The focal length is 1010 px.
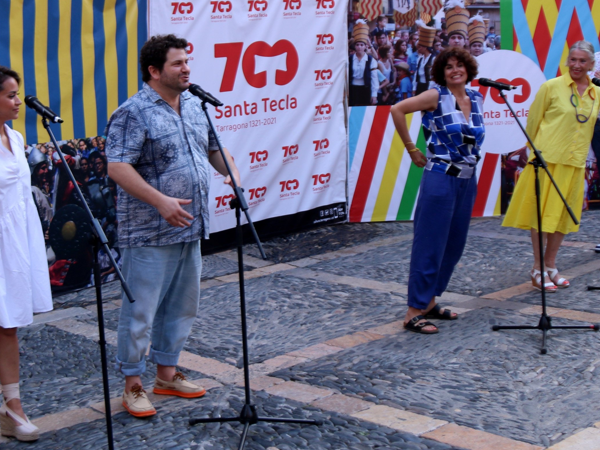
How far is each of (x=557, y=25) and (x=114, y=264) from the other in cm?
678

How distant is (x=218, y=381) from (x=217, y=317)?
1.18m

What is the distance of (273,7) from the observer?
799 cm

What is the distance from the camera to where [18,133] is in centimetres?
485

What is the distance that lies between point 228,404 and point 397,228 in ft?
15.3

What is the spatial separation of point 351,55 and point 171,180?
183 inches

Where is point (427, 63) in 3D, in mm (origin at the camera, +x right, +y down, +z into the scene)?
(1139, -1450, 9069)

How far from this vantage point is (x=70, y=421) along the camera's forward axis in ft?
15.0

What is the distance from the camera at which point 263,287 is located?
7.09 m

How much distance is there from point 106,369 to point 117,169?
36.8 inches

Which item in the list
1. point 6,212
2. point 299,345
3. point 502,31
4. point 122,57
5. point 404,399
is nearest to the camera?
point 6,212

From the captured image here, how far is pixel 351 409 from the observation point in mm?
4719

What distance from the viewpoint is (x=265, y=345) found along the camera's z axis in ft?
18.9

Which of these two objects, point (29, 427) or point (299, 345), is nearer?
point (29, 427)

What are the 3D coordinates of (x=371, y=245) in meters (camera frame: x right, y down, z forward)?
(0.59, 0.17, 8.45)

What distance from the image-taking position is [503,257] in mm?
8084

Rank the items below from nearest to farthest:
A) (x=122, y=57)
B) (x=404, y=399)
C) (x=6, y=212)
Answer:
1. (x=6, y=212)
2. (x=404, y=399)
3. (x=122, y=57)

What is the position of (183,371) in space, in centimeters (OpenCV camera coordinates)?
(-61, 76, 527)

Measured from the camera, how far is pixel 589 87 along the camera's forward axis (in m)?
6.94

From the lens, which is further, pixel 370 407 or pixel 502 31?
pixel 502 31

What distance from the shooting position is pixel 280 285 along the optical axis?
7.13 metres

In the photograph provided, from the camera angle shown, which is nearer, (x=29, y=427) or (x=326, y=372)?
(x=29, y=427)

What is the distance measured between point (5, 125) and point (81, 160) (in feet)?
8.15
